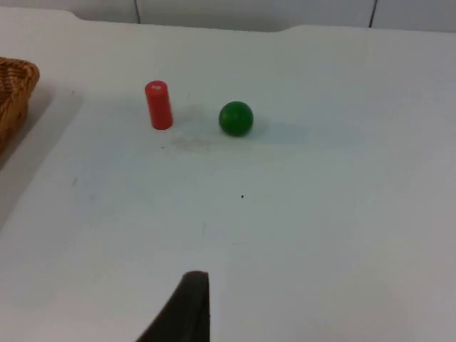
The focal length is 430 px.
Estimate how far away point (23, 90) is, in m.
0.546
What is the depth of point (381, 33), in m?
0.709
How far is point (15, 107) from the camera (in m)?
0.538
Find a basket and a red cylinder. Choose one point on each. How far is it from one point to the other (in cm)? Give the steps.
Basket: pixel (19, 75), depth ≈ 58.3 cm
Red cylinder: pixel (157, 95), depth ≈ 53.6 cm
Gap across the image ≈ 19.4 cm
Depth gap = 58.3 - 53.6 = 4.7 cm
Straight-line distance = √(gap across the image² + depth gap²) = √(19.4² + 4.7²) = 20.0 cm
